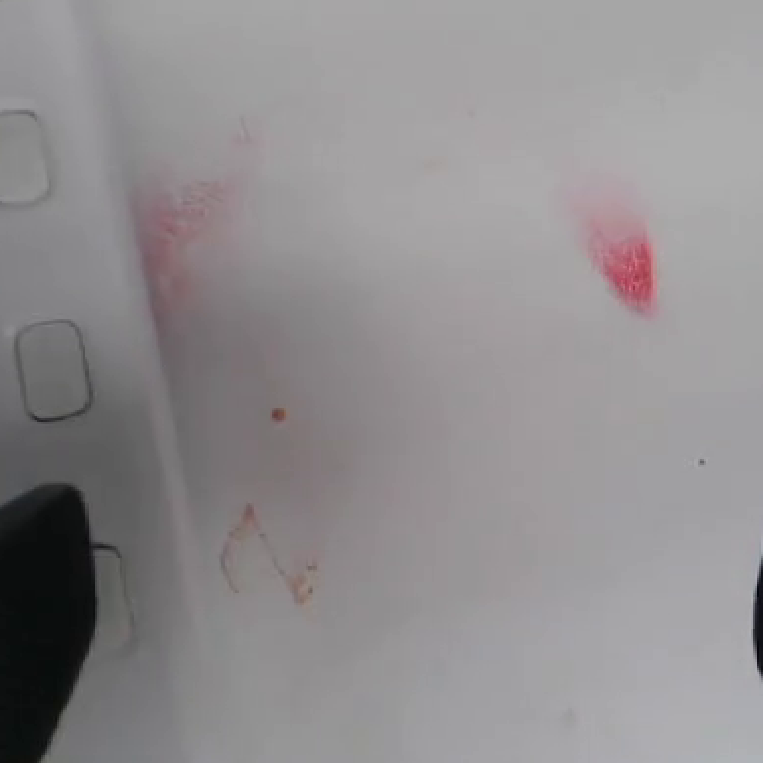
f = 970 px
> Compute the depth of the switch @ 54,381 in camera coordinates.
Estimated at 18.0 centimetres.
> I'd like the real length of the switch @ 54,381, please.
1.8 centimetres end to end.
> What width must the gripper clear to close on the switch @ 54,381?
roughly 1.1 centimetres
